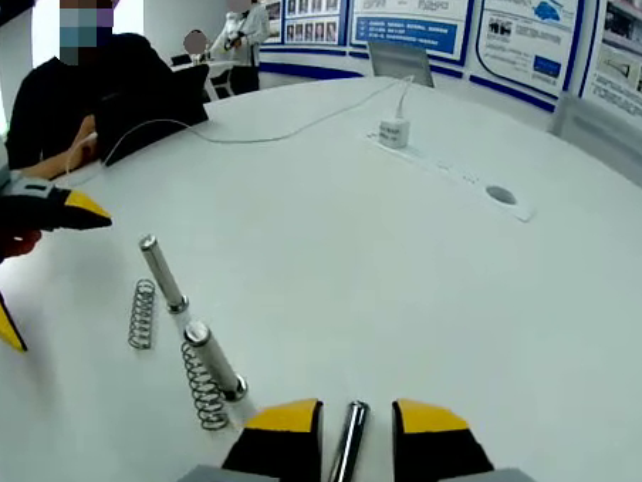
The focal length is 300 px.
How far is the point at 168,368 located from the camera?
0.504 feet

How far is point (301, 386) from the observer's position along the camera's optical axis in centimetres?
14.9

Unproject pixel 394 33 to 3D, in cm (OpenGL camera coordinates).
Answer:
(53.0, 170.6, -196.9)

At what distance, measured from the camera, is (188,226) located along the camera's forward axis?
0.264m

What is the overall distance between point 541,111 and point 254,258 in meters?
2.017

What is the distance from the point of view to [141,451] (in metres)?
0.111

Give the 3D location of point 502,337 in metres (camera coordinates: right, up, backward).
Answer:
(0.119, -0.063, -0.165)

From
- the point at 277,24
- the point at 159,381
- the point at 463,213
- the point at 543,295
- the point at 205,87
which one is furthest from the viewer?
the point at 277,24

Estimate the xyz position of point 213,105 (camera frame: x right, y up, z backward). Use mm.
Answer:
(-265, 325, -642)

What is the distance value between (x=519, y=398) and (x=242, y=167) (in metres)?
0.362

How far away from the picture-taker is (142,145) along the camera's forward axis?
1.507 ft

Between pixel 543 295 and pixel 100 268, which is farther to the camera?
pixel 100 268

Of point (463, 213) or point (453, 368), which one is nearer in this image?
point (453, 368)

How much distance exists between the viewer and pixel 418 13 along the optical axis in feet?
5.628

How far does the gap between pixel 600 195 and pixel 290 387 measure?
0.569 metres

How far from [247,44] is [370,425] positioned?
2580 millimetres

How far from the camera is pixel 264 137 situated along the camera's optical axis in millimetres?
438

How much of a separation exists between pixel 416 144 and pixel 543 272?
0.278 m

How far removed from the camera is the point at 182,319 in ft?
0.601

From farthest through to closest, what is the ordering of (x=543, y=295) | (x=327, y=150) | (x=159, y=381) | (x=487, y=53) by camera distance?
(x=487, y=53) → (x=327, y=150) → (x=543, y=295) → (x=159, y=381)

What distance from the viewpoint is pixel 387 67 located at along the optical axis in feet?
4.178

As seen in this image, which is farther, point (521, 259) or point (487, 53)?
point (487, 53)

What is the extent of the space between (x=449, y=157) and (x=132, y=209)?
16.45 inches
